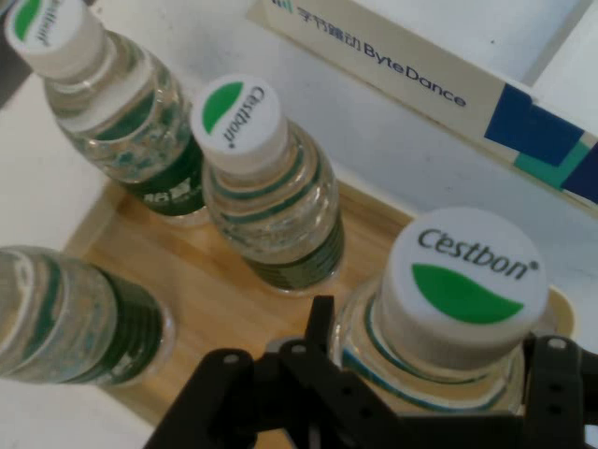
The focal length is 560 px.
Report the depth value at the box at (448, 89). About 33.8 cm
Going by depth from the camera, is the spot at (198, 390) the nearer one relative to the spot at (556, 198)? Return a boolean. True
From this vantage point, how far off is the spot at (53, 21)? About 21.4 cm
i need the depth for the spot at (469, 109) About 34.2 cm
Tell me how far into the scene the spot at (317, 21) sits, measured from the camera. About 36.9 cm
How far away from the viewer does the spot at (12, 256) sit? About 22.3 cm
40 cm — is the spot at (76, 290) closer than that to the camera? Return a boolean. True
